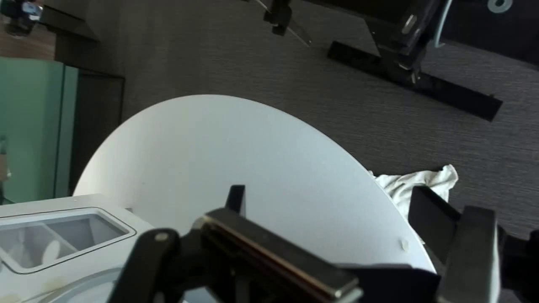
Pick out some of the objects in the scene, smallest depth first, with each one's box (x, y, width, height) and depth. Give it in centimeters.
black metal stand: [328, 42, 174, 80], 103.1 cm
white cloth: [369, 165, 89, 55], 114.1 cm
green cabinet: [0, 57, 78, 146], 150.8 cm
black metal stand: [69, 66, 56, 128], 199.4 cm

